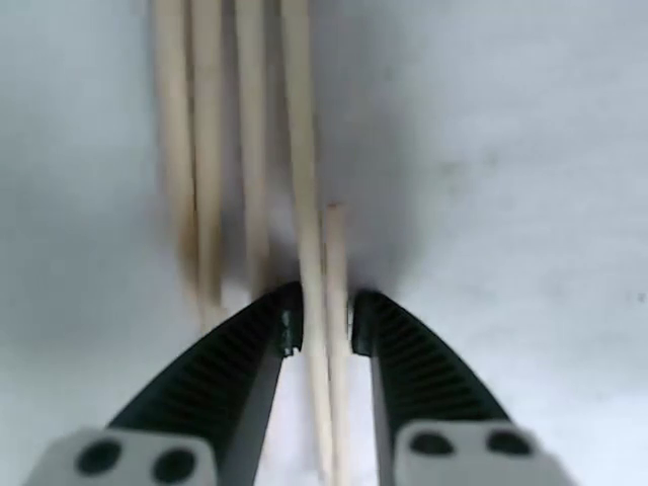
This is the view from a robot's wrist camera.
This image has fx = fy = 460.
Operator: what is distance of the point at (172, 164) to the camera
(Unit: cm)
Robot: 11.6cm.
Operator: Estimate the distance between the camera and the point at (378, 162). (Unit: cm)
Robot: 11.8cm.
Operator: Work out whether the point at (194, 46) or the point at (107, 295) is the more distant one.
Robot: The point at (107, 295).
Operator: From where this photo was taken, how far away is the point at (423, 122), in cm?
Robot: 11.5cm.
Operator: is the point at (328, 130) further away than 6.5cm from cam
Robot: Yes.
